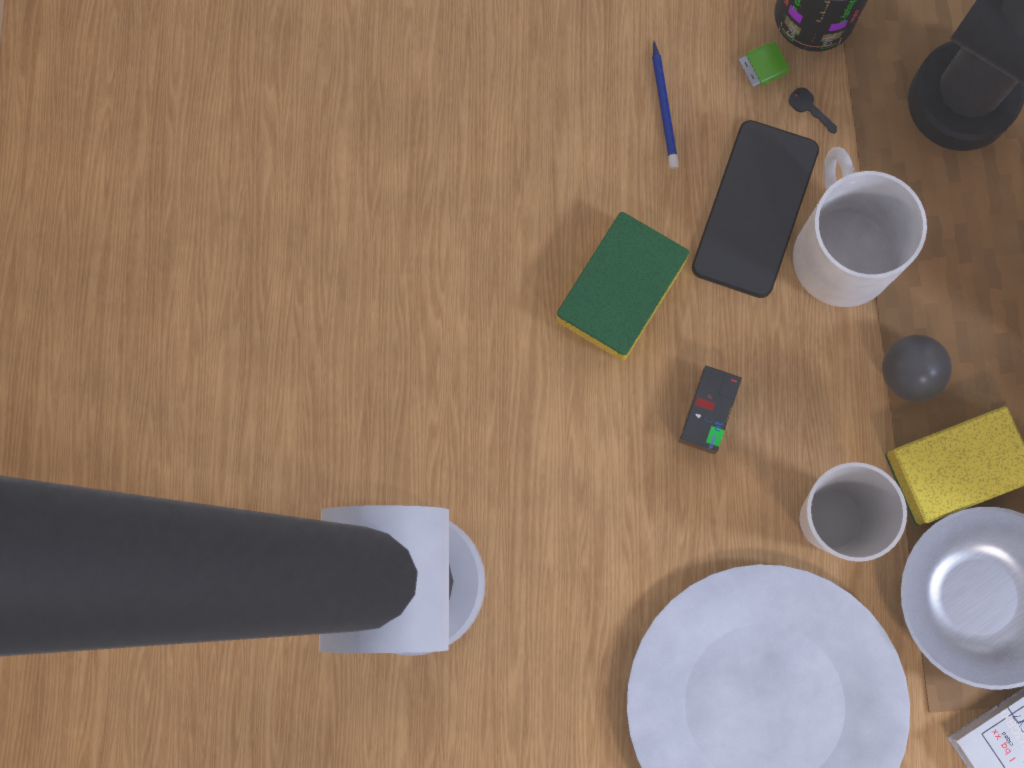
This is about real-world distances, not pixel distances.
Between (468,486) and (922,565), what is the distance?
38.7 cm

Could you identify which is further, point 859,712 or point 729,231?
point 729,231

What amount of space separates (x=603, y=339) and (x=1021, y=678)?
43.7cm

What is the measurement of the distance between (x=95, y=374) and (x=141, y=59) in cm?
29.7

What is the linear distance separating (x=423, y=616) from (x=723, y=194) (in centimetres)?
48.9

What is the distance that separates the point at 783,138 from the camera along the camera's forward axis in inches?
46.23

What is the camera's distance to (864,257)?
3.791ft

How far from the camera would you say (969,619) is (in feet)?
3.616

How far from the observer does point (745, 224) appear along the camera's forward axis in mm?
1163

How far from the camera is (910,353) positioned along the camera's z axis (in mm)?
1090

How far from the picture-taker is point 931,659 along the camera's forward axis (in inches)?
41.94

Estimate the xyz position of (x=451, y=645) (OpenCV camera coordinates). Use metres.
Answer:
(-0.052, 0.223, 1.124)

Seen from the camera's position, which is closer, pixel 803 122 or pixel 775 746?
pixel 775 746

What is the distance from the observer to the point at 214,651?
3.713 ft

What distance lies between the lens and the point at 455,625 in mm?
1092

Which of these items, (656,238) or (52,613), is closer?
(52,613)

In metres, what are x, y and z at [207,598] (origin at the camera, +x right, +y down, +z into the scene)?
(-0.143, 0.100, 0.618)
